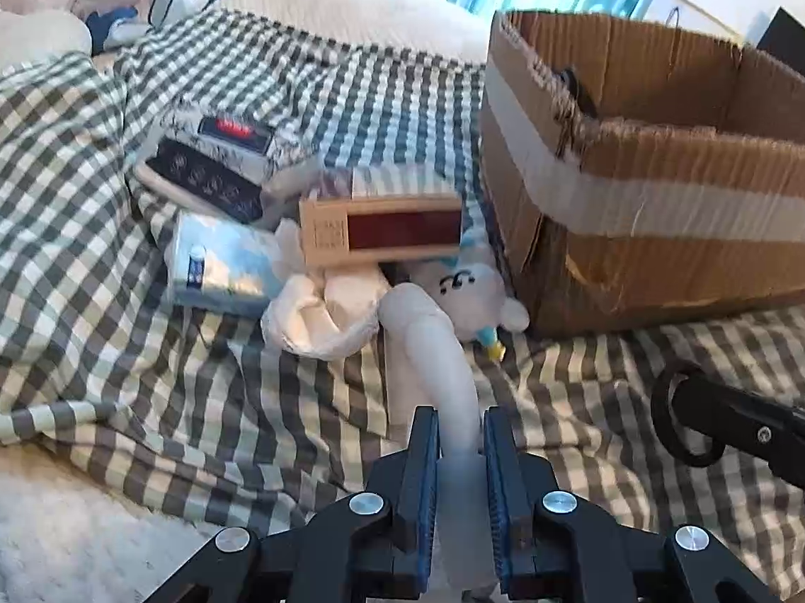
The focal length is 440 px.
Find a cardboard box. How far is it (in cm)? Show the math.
Position in the image: (394, 212)
Edge pixels: (299, 220), (461, 207)
Apparent size = sqrt((461 - 299)**2 + (220 - 207)**2) = 163 px
Actual size ~ 7.3 cm
Depth = focal length * actual size / apparent size = 440 * 7.3 / 163 = 19.7 cm
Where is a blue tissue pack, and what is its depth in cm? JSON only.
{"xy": [220, 263], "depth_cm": 19.4}
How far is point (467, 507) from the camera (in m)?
0.109
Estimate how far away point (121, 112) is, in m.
0.216
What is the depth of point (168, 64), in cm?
28.4
